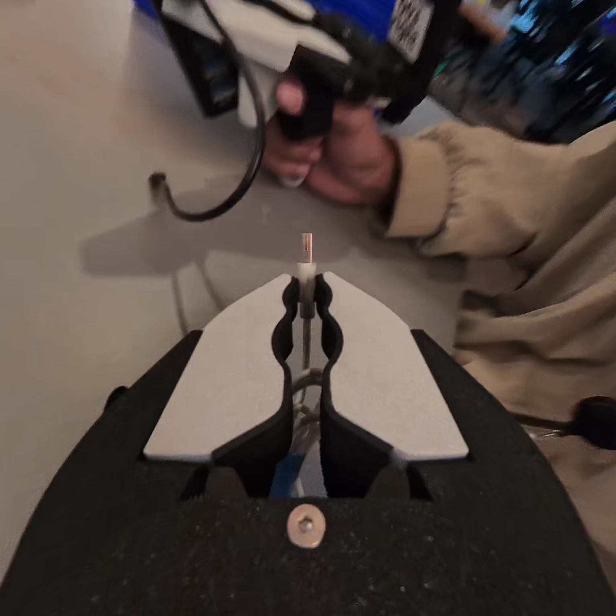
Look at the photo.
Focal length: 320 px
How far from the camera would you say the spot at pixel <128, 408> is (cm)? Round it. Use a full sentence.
The estimated depth of the spot at pixel <128, 408> from the camera is 7 centimeters.
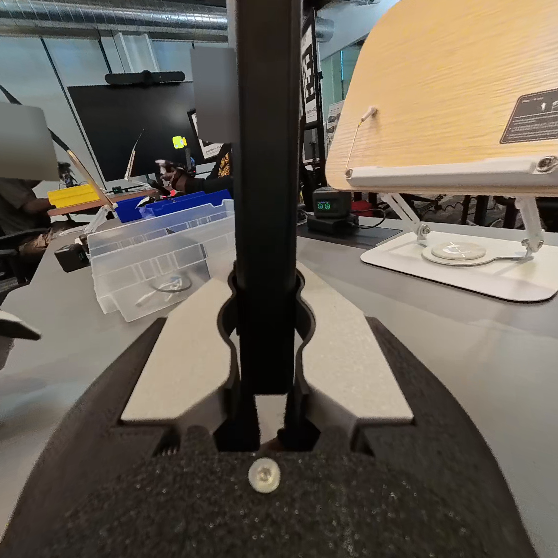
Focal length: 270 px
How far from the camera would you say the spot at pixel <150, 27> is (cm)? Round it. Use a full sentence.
The estimated depth of the spot at pixel <150, 27> from the camera is 381 centimeters.
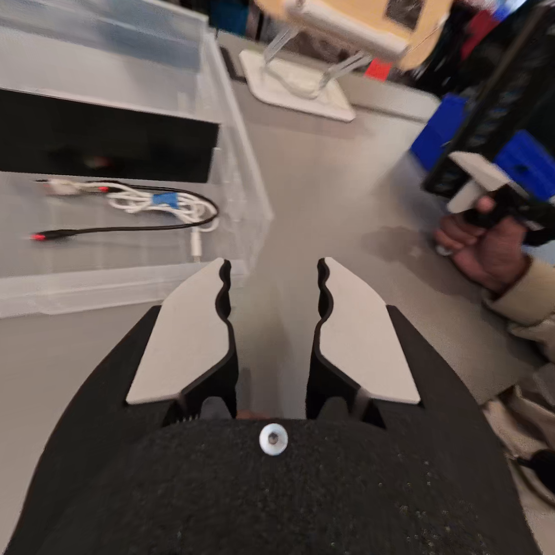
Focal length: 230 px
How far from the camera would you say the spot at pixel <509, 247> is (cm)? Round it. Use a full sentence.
The estimated depth of the spot at pixel <509, 247> from the camera is 30 centimeters.
